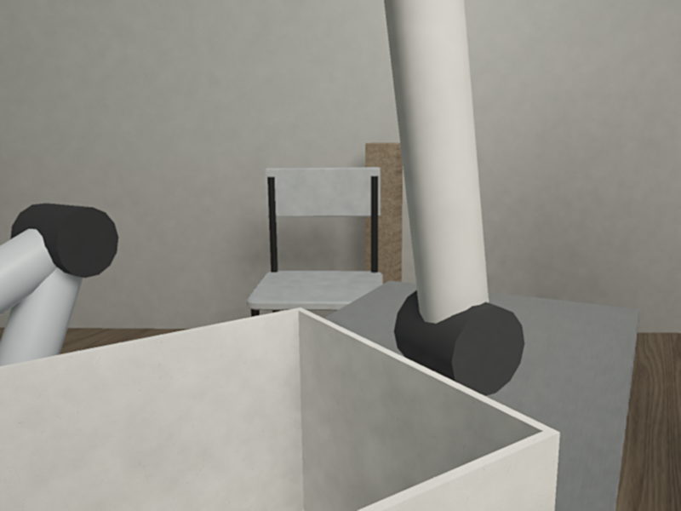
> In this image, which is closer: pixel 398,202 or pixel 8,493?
Pixel 8,493
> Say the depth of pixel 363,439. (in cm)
~51.4 centimeters
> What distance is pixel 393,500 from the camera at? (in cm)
~28.5 centimeters
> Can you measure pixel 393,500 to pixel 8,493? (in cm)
~34.1 centimeters
